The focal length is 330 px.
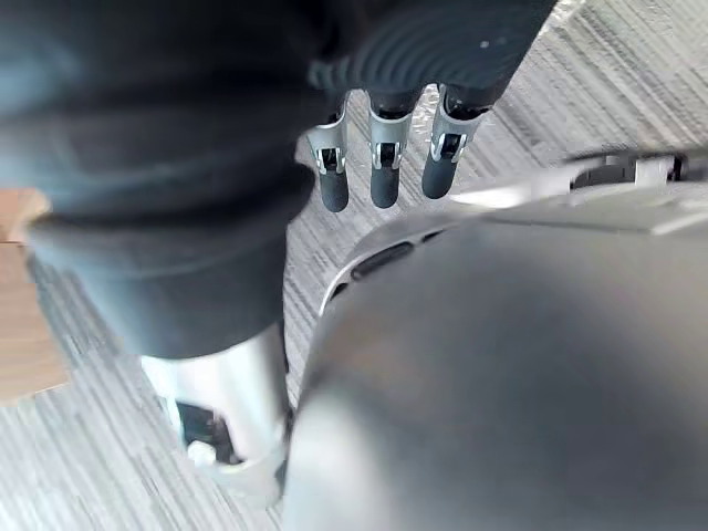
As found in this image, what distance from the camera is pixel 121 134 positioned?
0.04 meters

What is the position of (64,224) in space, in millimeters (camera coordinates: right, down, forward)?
(-44, -9, 52)

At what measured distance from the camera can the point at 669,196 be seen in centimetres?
14.7

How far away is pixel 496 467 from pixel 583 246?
6.9 cm

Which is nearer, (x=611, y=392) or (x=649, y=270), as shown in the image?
(x=611, y=392)

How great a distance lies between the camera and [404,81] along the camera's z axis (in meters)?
0.07

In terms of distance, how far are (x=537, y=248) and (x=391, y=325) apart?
0.162ft

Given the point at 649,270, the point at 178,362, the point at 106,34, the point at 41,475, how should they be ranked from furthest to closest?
1. the point at 41,475
2. the point at 649,270
3. the point at 178,362
4. the point at 106,34

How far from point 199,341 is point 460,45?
7.7 cm

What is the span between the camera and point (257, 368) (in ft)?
0.21

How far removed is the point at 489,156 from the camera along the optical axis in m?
0.52

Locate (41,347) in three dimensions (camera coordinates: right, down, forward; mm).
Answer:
(-824, 188, 903)

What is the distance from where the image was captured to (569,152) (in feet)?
1.57

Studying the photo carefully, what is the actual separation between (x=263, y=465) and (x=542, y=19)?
125mm

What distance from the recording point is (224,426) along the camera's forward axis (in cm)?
7.0

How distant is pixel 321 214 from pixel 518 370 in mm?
589

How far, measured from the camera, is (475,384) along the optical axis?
6.3 centimetres

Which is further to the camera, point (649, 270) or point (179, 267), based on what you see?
point (649, 270)

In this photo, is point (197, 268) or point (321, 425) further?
point (321, 425)

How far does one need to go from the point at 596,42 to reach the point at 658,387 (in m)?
0.60

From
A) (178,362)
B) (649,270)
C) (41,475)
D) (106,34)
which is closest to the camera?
(106,34)

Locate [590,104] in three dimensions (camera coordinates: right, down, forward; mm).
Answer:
(343, -244, 466)

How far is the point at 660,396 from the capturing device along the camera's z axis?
59 mm
